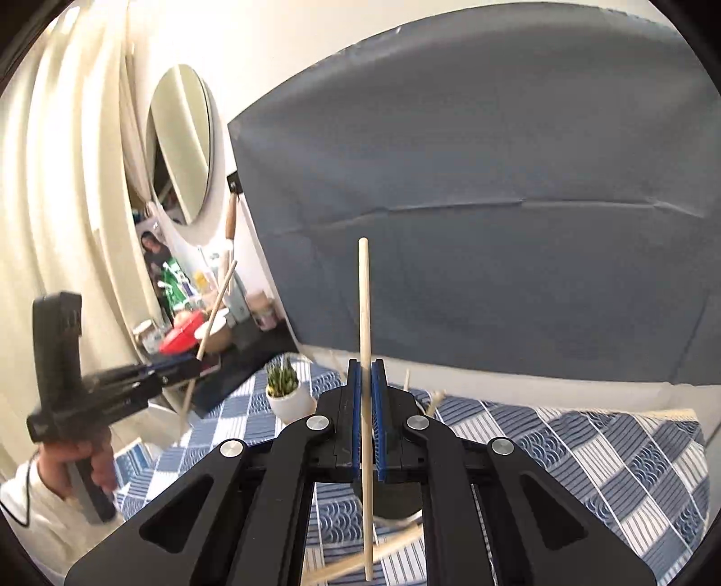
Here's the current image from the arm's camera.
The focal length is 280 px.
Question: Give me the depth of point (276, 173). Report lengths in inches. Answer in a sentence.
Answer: The depth of point (276, 173) is 20.7 inches.

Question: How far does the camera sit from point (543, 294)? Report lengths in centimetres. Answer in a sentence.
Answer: The estimated depth of point (543, 294) from the camera is 35.4 centimetres.

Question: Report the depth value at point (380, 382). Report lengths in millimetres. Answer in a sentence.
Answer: Measured from the camera, point (380, 382) is 101 millimetres away.

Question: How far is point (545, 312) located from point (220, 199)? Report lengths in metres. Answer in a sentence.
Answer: Point (545, 312) and point (220, 199) sit about 0.810 metres from each other.

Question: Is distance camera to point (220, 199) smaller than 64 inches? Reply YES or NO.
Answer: YES.

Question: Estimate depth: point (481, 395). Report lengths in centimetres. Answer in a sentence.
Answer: The camera is separated from point (481, 395) by 47.0 centimetres.

